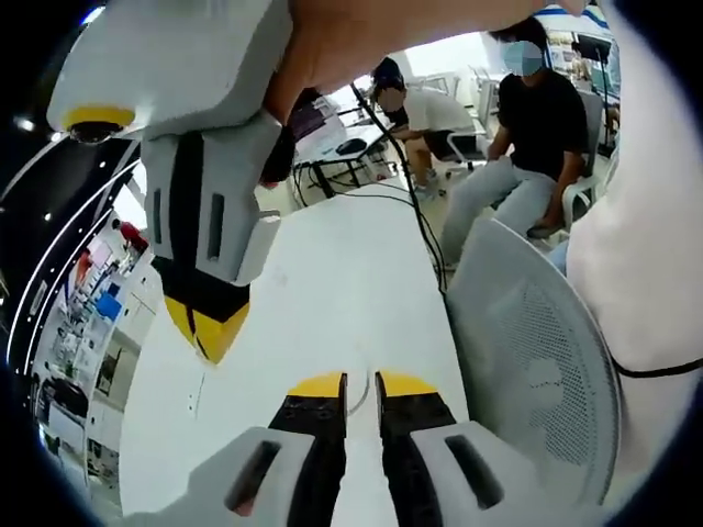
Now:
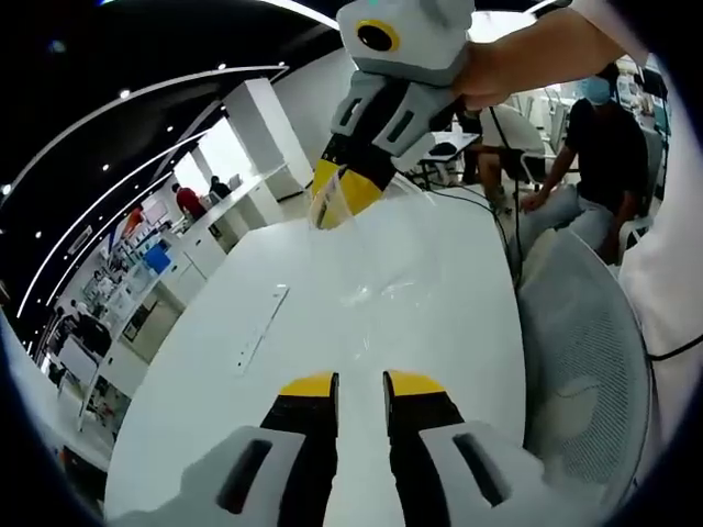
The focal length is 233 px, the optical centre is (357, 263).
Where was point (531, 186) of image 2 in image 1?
[463, 164]
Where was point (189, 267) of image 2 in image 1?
[140, 306]
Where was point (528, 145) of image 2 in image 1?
[457, 124]
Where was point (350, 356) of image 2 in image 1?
[281, 387]
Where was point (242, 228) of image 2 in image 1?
hidden
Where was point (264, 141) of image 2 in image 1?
hidden
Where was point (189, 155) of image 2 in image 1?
[125, 187]
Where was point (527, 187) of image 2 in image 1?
[460, 166]
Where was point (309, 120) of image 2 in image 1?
hidden
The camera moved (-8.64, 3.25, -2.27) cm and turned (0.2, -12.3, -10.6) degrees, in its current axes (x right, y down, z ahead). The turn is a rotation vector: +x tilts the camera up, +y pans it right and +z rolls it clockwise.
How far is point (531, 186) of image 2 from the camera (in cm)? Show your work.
Same point in image 1: (463, 164)
Lens distortion: too large to triangulate
Depth: about 163.3 cm
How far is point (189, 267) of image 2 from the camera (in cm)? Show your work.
Same point in image 1: (140, 306)
Lens distortion: too large to triangulate
Depth: about 201.2 cm
